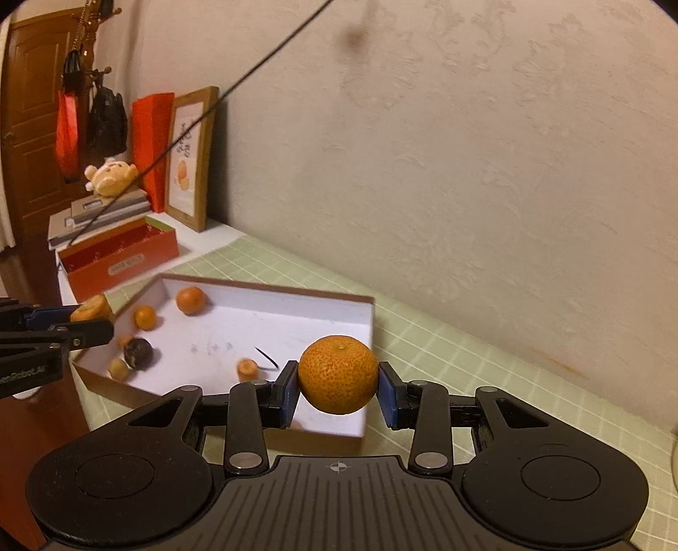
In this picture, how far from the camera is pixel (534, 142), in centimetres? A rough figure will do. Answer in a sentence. The distance from the camera to pixel (534, 142) comes out to 28 cm.
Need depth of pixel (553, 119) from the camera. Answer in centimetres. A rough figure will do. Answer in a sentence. The scene depth at pixel (553, 119) is 25 cm.
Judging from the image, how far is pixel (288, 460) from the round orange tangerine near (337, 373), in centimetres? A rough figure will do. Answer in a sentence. The round orange tangerine near (337, 373) lies at a distance from pixel (288, 460) of about 6 cm.
